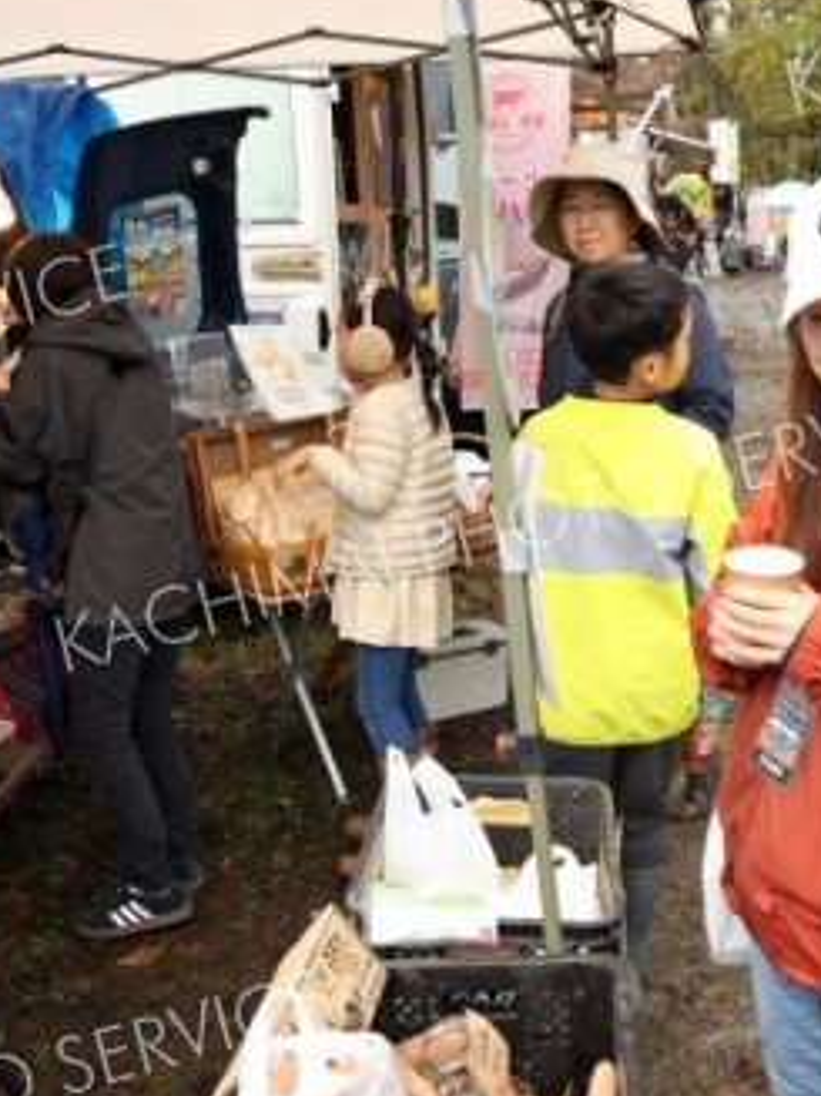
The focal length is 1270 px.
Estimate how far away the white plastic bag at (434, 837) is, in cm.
257.0
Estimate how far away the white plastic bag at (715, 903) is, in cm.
221.9
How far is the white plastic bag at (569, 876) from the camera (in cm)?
263.5
